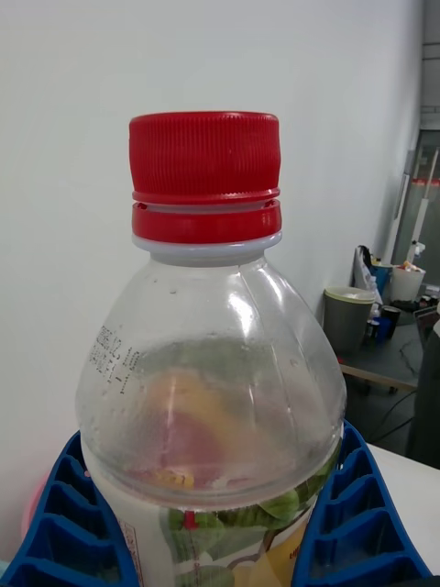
Looking at this photo, what's the depth of the surface at (72, 57)? In m, please. Answer in JSON.
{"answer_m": 0.311}

Which object, the surface at (162, 73) or the surface at (97, 38), has more distance to the camera? Answer in JSON.
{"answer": "surface at (162, 73)"}

Report the depth value at the surface at (88, 258). In m, please. Answer in JSON.
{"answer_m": 0.374}

Under 3 meters from the camera, the surface at (387, 351)? Answer in JSON.
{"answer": true}

